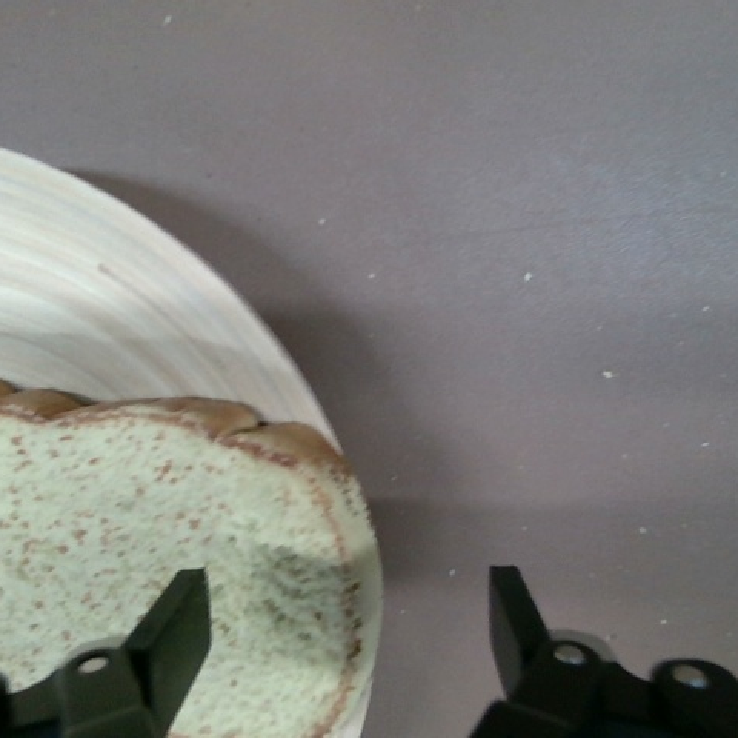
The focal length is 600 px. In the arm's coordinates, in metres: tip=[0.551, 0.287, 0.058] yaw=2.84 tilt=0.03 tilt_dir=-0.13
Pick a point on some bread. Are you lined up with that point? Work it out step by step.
Bread: pixel (85, 503)
Going straight down, the gripper lands at: (349, 587)
Gap right in the picture ≈ -0.080 m
Gap up in the picture ≈ 0.019 m
Picture right, in the arm's axes = (cos(yaw), sin(yaw)) = (cos(2.84), sin(2.84)) = (-0.955, 0.297)
Picture up, in the arm's axes = (-sin(yaw), cos(yaw)) = (-0.297, -0.955)
Move = gap right × picture right + gap up × picture up = -0.080 × (-0.955, 0.297) + 0.019 × (-0.297, -0.955) = (0.071, -0.042) m
New position = tip + move = (0.551, 0.287) + (0.071, -0.042) = (0.622, 0.245) m
Distance to move = √(0.071² + (-0.042)²) = 0.082 m
Lined up (within 0.02 m)? 0.082 ≥ 0.02, so no
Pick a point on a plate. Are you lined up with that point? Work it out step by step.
Plate: pixel (34, 280)
Going straight down, the gripper lands at: (349, 587)
Gap right in the picture ≈ -0.099 m
Gap up in the picture ≈ 0.086 m
Picture right, in the arm's axes = (cos(yaw), sin(yaw)) = (cos(2.84), sin(2.84)) = (-0.955, 0.297)
Picture up, in the arm's axes = (-sin(yaw), cos(yaw)) = (-0.297, -0.955)
Move = gap right × picture right + gap up × picture up = -0.099 × (-0.955, 0.297) + 0.086 × (-0.297, -0.955) = (0.069, -0.112) m
New position = tip + move = (0.551, 0.287) + (0.069, -0.112) = (0.620, 0.175) m
Distance to move = √(0.069² + (-0.112)²) = 0.132 m
Lined up (within 0.02 m)? 0.132 ≥ 0.02, so no
